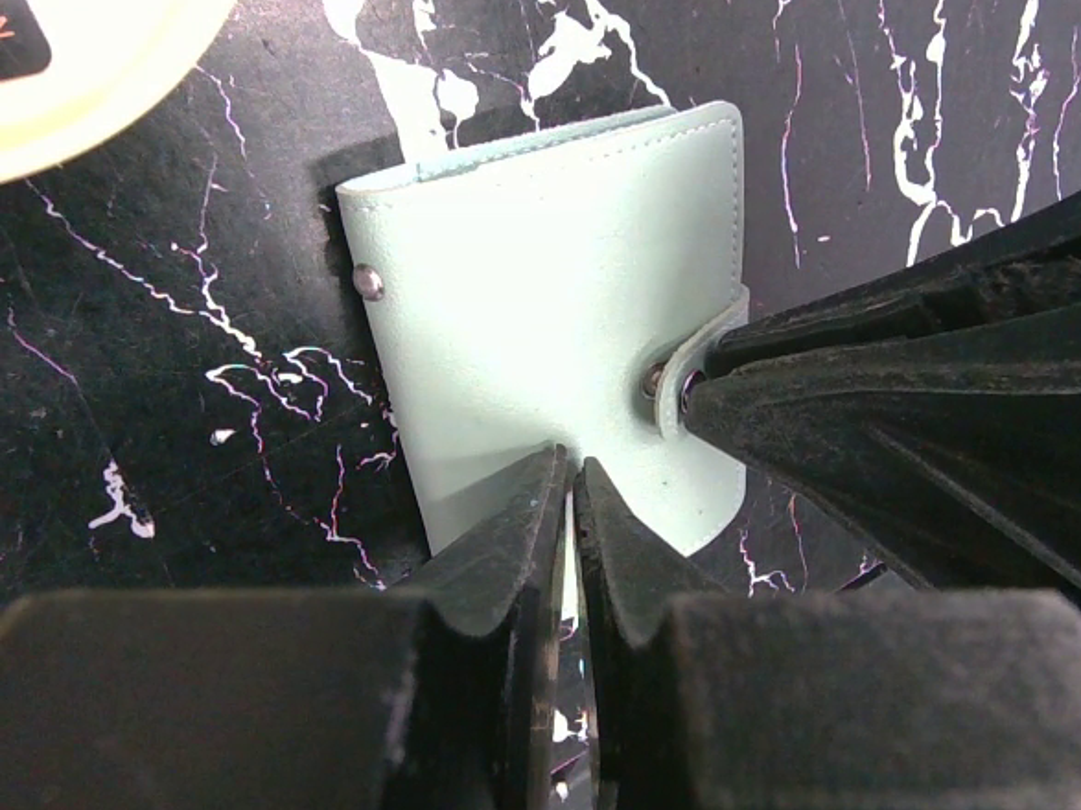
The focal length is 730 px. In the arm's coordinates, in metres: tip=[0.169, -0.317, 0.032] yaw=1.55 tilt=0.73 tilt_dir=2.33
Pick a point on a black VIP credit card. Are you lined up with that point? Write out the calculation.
Black VIP credit card: pixel (30, 54)
Spot straight below the gripper: (527, 440)
Gap right in the picture ≈ -0.075 m
Gap up in the picture ≈ 0.077 m
Picture right, in the arm's axes = (cos(yaw), sin(yaw)) = (cos(1.55), sin(1.55)) = (0.021, 1.000)
Picture up, in the arm's axes = (-sin(yaw), cos(yaw)) = (-1.000, 0.021)
Move = gap right * picture right + gap up * picture up = -0.075 * (0.021, 1.000) + 0.077 * (-1.000, 0.021) = (-0.079, -0.073) m
New position = tip + move = (0.169, -0.317) + (-0.079, -0.073) = (0.090, -0.390) m
Distance to move = sqrt((-0.079)^2 + (-0.073)^2) = 0.108 m
Lined up (within 0.02 m)? 0.108 >= 0.02, so no
